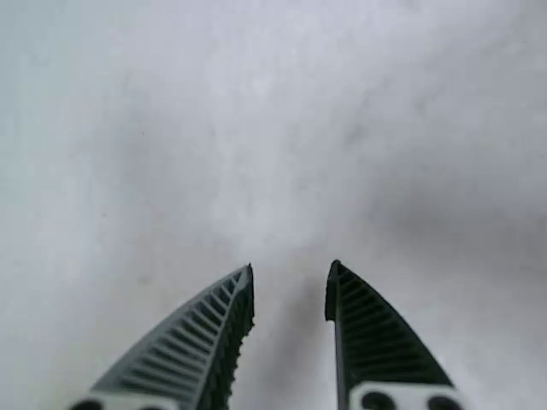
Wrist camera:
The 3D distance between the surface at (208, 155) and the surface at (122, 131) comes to 4.5 centimeters.
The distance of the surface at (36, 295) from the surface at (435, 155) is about 17.5 centimeters.
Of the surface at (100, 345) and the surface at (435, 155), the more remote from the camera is the surface at (100, 345).
